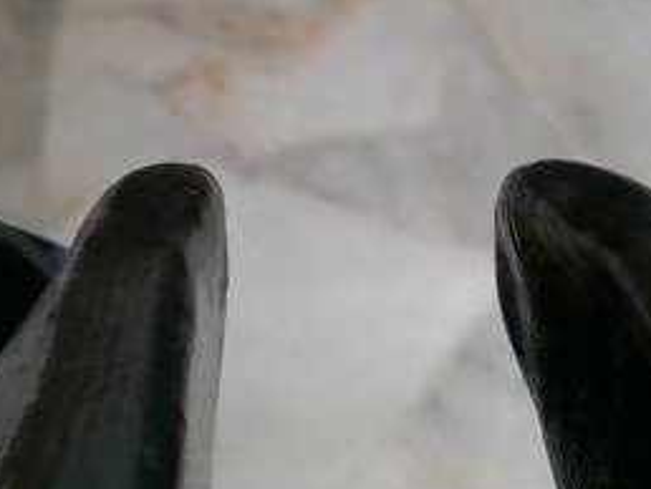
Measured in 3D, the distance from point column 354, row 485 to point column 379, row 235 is 19.9 cm.
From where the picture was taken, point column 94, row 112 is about 85.7 cm away.
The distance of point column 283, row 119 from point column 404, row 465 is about 29.6 cm.
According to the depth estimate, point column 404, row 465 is 79.4 cm from the camera.
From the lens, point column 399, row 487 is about 78.7 cm away.
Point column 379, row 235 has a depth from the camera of 85.4 cm.
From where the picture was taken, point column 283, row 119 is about 87.5 cm away.
